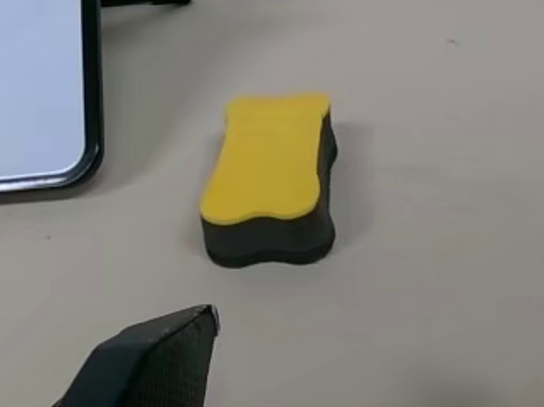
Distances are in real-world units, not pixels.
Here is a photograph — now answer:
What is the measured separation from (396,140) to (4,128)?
133mm

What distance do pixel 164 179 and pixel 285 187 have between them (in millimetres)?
62

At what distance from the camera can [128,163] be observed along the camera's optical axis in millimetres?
249

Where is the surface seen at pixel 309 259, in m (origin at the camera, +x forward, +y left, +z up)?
(0.194, -0.011, -0.016)

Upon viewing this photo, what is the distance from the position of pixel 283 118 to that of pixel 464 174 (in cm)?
6.2

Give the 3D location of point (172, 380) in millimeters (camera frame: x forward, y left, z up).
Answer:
(83, 12, -22)

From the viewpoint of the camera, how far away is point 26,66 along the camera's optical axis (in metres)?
0.245

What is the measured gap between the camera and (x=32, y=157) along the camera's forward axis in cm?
23.6

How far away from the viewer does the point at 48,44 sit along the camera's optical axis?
0.246 m

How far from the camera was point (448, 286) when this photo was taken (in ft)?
0.591

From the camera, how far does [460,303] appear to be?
0.174 metres

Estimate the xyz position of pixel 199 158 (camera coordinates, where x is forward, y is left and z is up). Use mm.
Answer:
(245, 25, 15)

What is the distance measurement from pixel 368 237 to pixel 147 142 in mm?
99

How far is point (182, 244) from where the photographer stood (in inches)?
8.34

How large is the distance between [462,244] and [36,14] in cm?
16.7

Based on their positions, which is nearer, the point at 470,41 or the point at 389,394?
the point at 389,394

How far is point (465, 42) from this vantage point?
0.931ft

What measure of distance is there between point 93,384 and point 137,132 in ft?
0.661

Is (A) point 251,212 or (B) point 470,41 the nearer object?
(A) point 251,212

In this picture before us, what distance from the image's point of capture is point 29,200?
0.239 m

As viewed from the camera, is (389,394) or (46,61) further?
(46,61)
